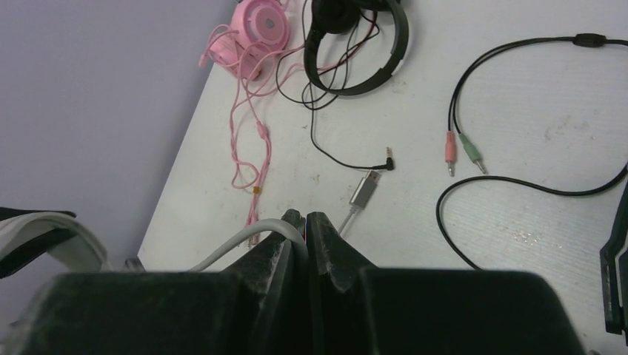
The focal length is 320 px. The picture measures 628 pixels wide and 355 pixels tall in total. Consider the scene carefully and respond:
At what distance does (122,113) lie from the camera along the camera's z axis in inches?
29.69

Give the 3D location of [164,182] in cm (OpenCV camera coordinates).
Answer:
(-39.3, 1.4, 85.7)

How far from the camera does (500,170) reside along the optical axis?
0.287m

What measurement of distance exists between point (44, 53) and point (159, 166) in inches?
12.96

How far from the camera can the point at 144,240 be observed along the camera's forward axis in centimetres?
81.8

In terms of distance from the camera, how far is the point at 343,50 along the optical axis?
482mm

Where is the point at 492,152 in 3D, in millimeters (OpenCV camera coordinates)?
(168, -23, 297)

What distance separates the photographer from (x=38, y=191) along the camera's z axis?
2.269ft

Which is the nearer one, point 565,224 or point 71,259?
point 565,224

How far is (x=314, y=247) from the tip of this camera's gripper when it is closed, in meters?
0.050

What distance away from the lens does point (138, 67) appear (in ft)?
2.464

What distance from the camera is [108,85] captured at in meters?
0.722

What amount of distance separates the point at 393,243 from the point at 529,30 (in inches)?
9.70

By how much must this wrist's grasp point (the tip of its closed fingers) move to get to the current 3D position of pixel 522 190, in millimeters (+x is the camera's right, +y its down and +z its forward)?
(182, -7, 122)

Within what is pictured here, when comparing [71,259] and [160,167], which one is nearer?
[71,259]

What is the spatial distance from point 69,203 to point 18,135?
0.563 ft

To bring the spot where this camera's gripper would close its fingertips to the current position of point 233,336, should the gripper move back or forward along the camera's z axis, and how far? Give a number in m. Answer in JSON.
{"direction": "back", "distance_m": 0.109}

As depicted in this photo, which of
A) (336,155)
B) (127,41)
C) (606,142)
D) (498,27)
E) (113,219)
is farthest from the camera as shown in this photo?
(113,219)

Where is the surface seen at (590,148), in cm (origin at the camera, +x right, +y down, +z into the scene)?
(21.7, -2.2, 24.7)

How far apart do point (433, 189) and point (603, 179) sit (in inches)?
5.12

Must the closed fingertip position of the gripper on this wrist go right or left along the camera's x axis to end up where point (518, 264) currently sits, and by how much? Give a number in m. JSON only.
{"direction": "right", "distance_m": 0.171}

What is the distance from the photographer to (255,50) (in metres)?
0.561

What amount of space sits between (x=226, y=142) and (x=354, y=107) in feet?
1.057

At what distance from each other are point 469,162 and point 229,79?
58.7 centimetres

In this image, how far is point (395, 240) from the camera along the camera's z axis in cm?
33.9

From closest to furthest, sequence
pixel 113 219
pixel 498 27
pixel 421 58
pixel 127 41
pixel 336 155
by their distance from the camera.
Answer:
1. pixel 498 27
2. pixel 421 58
3. pixel 336 155
4. pixel 127 41
5. pixel 113 219

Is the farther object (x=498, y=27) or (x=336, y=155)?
(x=336, y=155)
